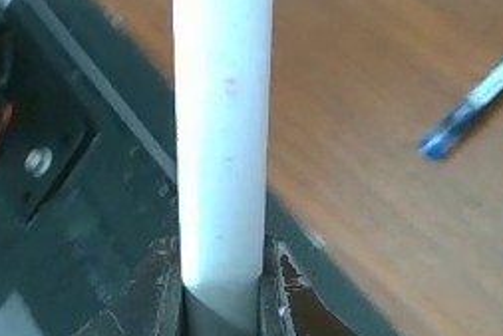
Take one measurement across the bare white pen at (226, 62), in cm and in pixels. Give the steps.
Actual span ≈ 1.2 cm
Edges: (175, 62), (269, 62)
Span in pixels = 269 - 175 = 94 px
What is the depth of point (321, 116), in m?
0.338
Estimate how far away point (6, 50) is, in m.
0.462
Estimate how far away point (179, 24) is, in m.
0.102
